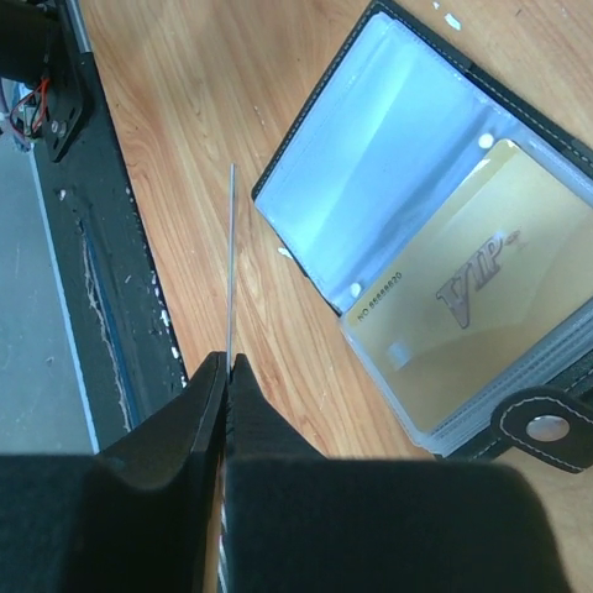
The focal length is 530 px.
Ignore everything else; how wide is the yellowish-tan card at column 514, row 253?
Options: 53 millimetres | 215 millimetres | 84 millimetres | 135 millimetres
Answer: 53 millimetres
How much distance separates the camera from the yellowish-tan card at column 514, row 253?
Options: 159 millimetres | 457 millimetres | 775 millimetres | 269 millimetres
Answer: 159 millimetres
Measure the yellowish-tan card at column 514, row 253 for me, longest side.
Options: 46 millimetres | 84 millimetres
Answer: 84 millimetres
